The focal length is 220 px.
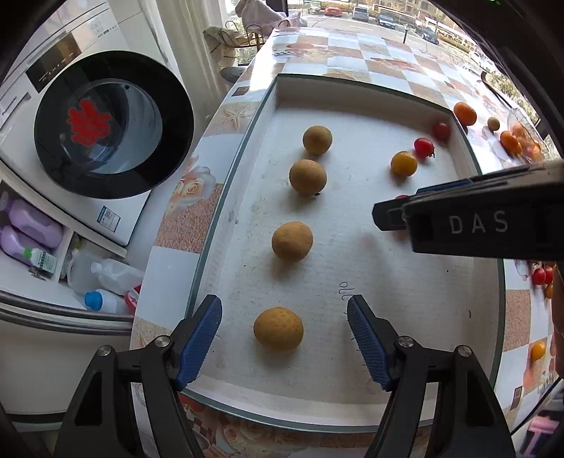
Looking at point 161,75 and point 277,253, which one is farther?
point 161,75

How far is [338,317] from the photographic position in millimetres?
128

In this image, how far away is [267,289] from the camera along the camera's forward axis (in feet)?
0.46

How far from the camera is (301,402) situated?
4.33 inches

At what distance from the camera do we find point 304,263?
143mm

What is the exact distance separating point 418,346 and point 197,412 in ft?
0.48

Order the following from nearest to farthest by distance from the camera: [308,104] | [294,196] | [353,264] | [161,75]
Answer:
[353,264] < [294,196] < [308,104] < [161,75]

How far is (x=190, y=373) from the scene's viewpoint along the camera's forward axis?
6.5 centimetres

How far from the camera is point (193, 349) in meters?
0.07

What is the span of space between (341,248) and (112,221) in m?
0.85

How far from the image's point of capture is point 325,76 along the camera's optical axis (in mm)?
181

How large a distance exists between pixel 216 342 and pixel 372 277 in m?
0.11

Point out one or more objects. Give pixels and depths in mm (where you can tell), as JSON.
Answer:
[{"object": "yellow tomato", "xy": [404, 163], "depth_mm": 150}, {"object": "shallow white tray", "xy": [352, 387], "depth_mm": 111}, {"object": "washing machine", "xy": [106, 130]}, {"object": "tan round fruit", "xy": [279, 334], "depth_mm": 108}]

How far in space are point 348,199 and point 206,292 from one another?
0.12 meters

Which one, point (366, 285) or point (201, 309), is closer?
point (201, 309)

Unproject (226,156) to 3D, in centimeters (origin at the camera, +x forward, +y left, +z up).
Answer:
(18.9, 5.4, 7.9)

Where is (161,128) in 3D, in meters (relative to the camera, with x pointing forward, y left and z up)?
(0.437, 0.315, 0.289)

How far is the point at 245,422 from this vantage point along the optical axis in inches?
4.17
